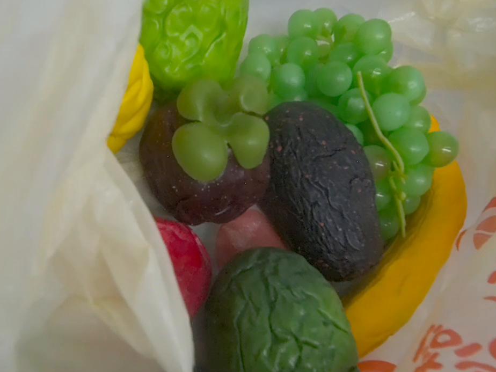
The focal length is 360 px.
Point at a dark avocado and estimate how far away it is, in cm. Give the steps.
Position in the image: (318, 203)
Edges: (261, 200), (373, 183)
Size in pixels = sqrt((373 - 261)^2 + (200 - 183)^2) = 113 px
Real size: about 4.7 cm
Distance from the camera = focal length * real size / size in pixels = 360 * 4.7 / 113 = 15.0 cm
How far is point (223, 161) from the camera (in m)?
0.128
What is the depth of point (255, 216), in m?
0.151
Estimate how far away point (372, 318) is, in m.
0.150
